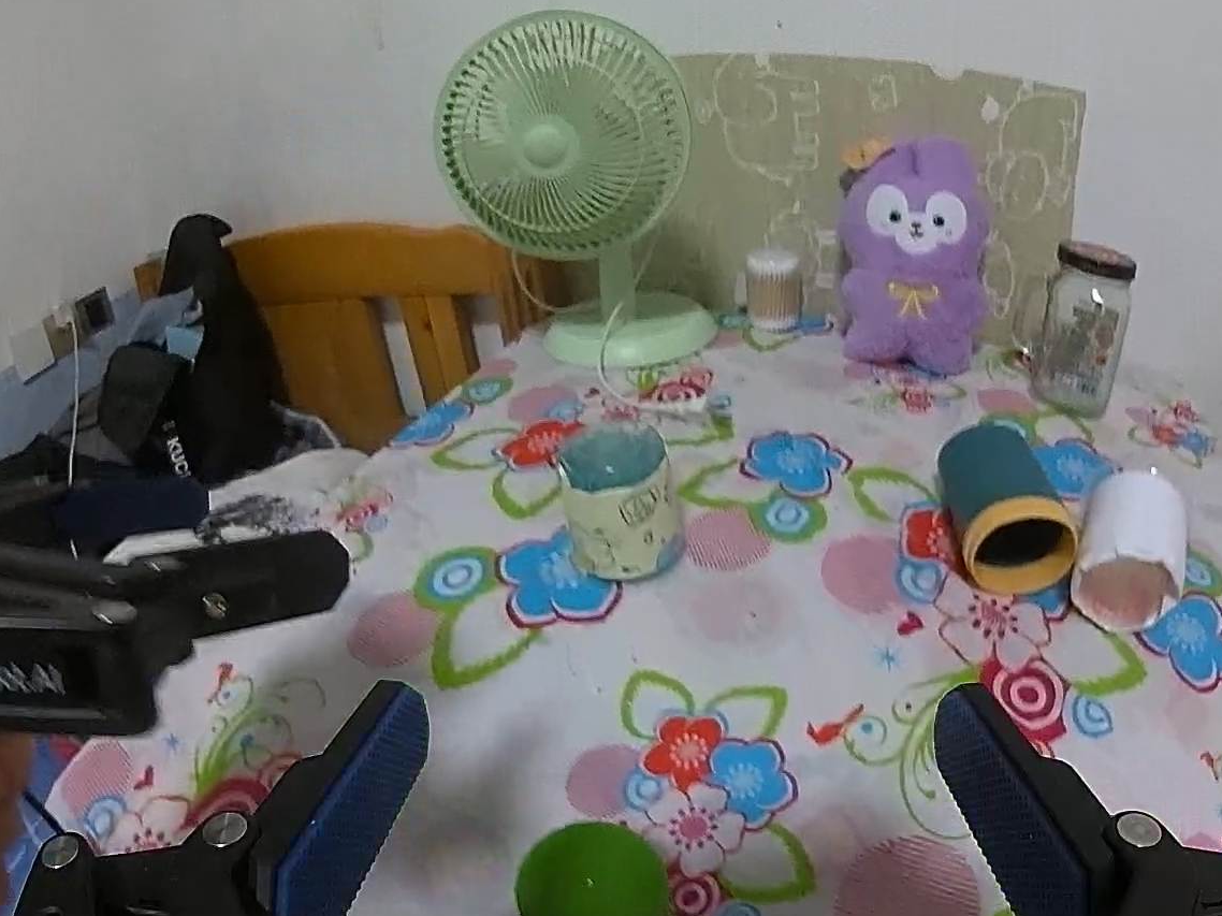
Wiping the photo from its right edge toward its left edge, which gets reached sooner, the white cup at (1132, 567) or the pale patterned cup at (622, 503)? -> the white cup
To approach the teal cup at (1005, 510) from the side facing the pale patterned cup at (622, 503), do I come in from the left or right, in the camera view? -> left
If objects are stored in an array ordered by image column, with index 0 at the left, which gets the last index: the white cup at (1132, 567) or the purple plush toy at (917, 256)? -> the white cup
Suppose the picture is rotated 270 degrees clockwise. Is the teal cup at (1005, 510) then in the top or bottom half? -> top
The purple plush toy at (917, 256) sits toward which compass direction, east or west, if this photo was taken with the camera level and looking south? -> west
